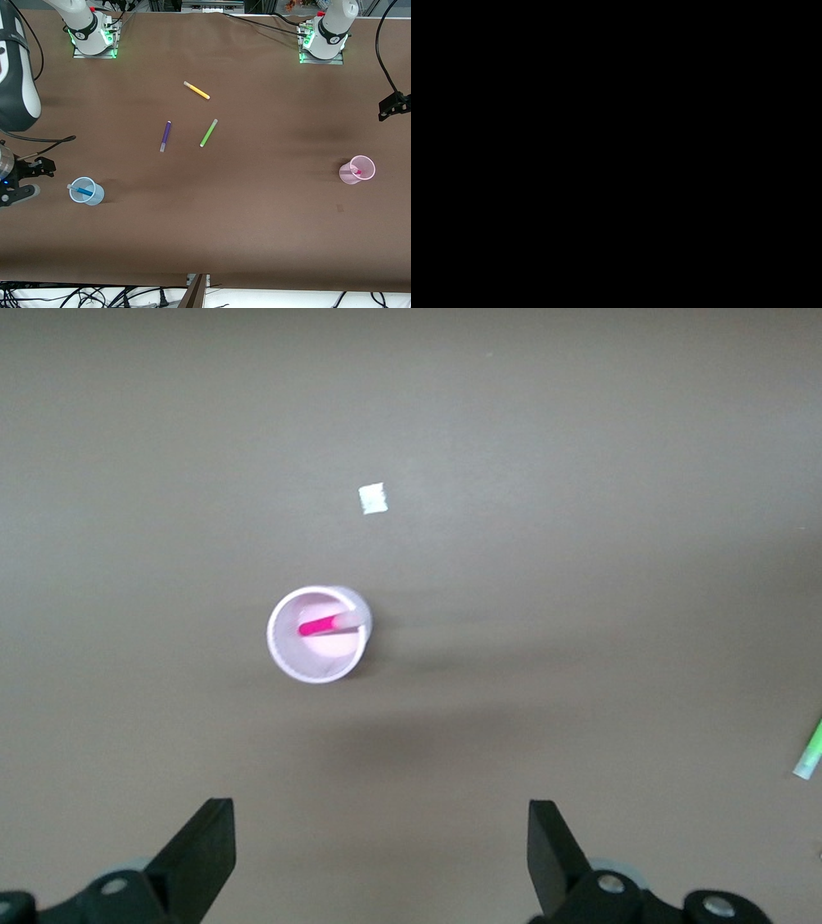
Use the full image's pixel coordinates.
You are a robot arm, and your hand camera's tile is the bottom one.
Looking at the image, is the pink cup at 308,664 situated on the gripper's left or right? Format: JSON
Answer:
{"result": "left"}
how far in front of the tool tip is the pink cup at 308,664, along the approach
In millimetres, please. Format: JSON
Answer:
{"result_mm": 355}
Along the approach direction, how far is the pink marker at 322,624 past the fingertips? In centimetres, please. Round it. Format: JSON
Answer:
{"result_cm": 36}
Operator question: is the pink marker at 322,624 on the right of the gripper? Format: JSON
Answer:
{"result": false}
